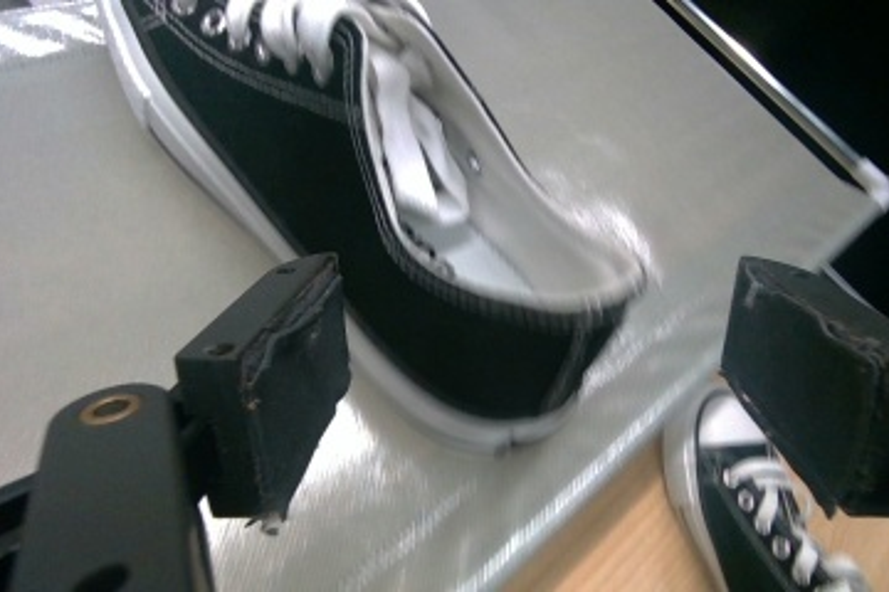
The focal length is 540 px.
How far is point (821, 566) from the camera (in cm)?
33.6
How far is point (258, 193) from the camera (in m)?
0.169
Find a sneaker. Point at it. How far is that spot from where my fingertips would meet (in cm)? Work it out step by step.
Where the fingertips would meet: pixel (527, 273), depth ≈ 10.8 cm
Sneaker: pixel (304, 99), depth ≈ 15.8 cm
Forward = object depth - fingertip depth = 15.8 - 10.8 = 5.0 cm
Right of the fingertips ≈ -6.4 cm
Down from the fingertips ≈ -5.4 cm
Straight-line distance = √(forward² + right² + down²) = √(5.0² + (-6.4)² + (-5.4)²) = 9.8 cm
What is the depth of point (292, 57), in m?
0.158
